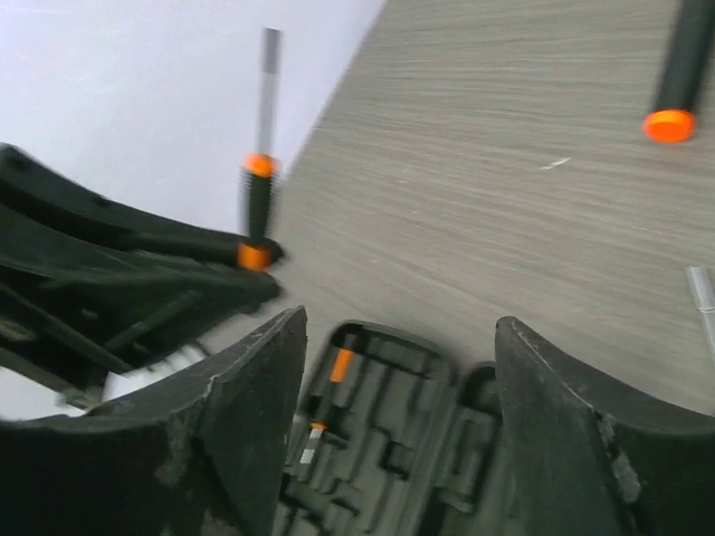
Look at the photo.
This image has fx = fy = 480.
Does the larger screwdriver at column 258, row 172 appear on the right-hand side relative to the gripper?
Nope
Can you tell me the distance from the gripper's fingers to the case at column 407, row 471? Give it in centimeters. No need to be exact.
It measures 30 centimetres.
Find the depth of the larger screwdriver at column 258, row 172. Give it in centimeters. No need to be exact.
Roughly 19 centimetres from the viewpoint.
